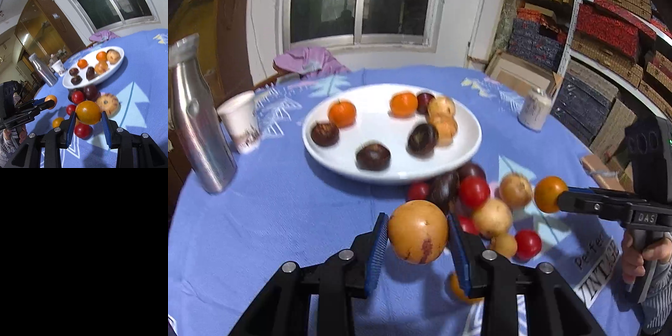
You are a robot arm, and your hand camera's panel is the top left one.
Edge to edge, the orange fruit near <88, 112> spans 1.3 inches.
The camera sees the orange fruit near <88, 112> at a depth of 4.5 inches.
